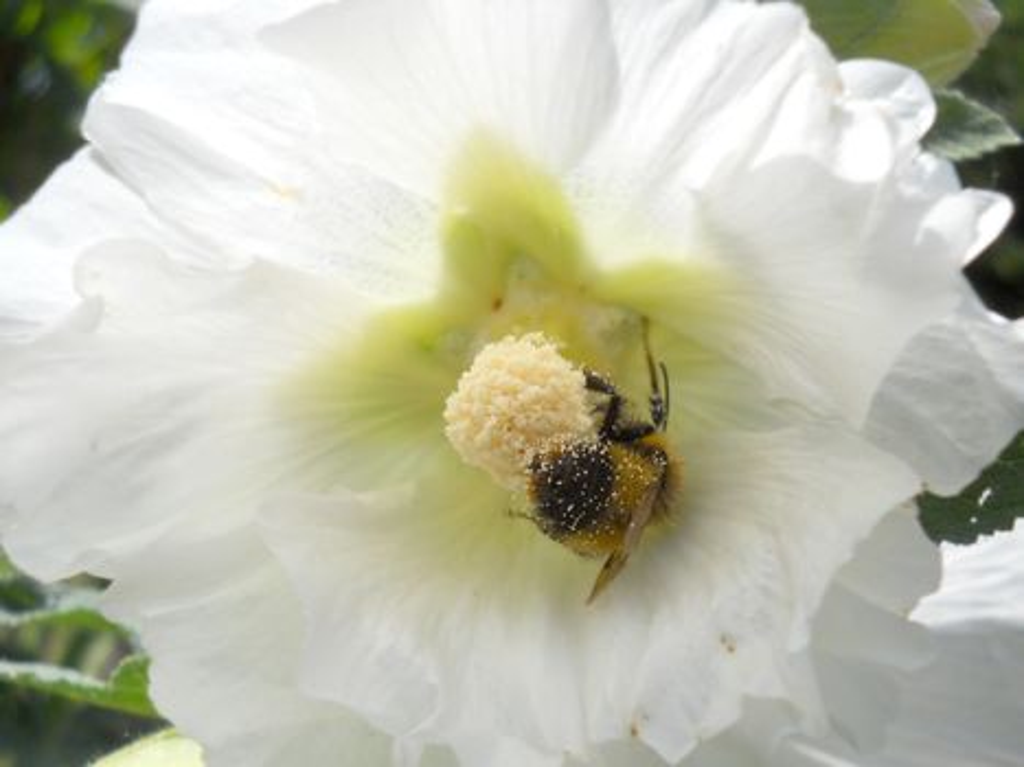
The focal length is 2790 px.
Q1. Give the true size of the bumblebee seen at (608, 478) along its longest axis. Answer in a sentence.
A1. I'd guess 0.9in.

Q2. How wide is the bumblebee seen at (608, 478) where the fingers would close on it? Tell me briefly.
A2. Somewhere near 0.5in.

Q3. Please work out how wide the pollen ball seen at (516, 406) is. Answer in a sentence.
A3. I'd put it at 0.5in.

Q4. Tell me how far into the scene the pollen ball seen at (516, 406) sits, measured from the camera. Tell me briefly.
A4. Somewhere near 9.2in.

